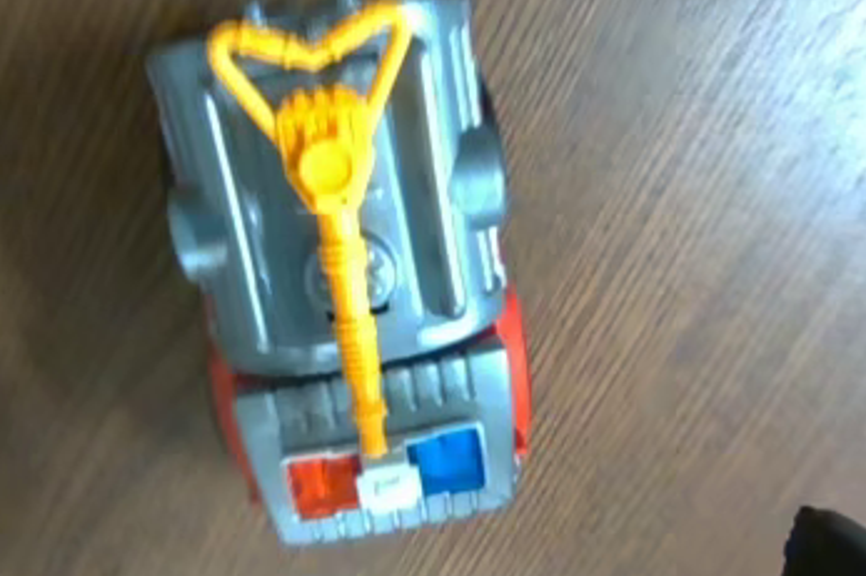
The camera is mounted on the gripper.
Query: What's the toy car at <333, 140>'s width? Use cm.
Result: 4.4
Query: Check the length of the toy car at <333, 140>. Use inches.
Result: 3.0
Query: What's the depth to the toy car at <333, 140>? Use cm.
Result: 10.0
